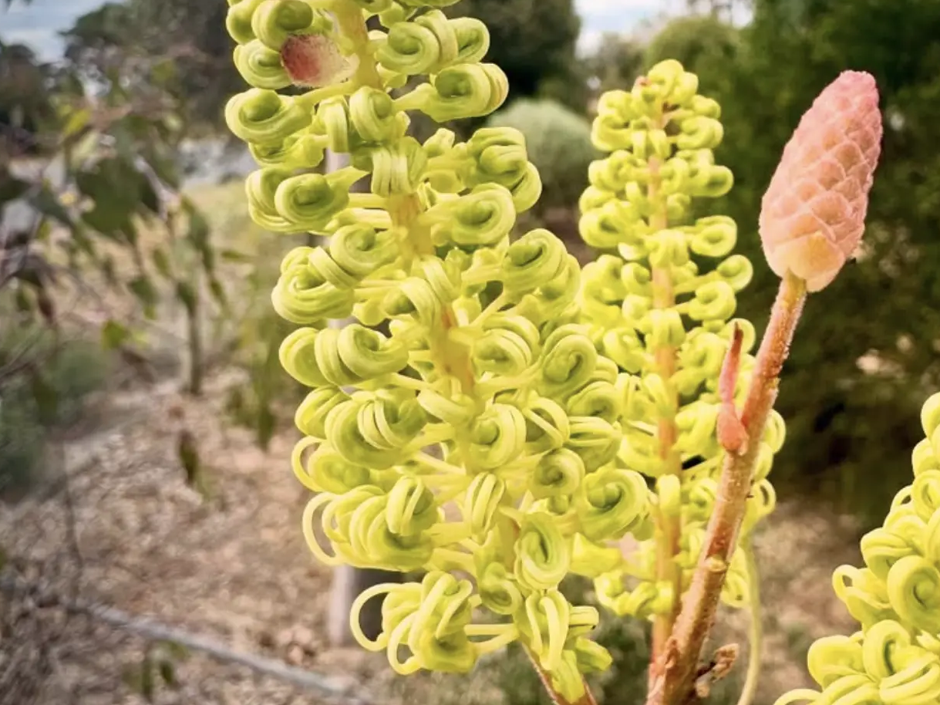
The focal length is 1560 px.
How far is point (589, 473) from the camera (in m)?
0.23
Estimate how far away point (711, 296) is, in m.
0.27
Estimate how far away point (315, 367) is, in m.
0.22
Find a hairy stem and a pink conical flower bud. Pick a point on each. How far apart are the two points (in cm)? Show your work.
Hairy stem: pixel (718, 541), depth ≈ 22.6 cm
Pink conical flower bud: pixel (823, 183), depth ≈ 20.8 cm
Difference across the image ≈ 5.1 cm
Depth difference = 22.6 - 20.8 = 1.8 cm
Total distance = √(difference across the image² + depth difference²) = √(5.1² + 1.8²) = 5.4 cm
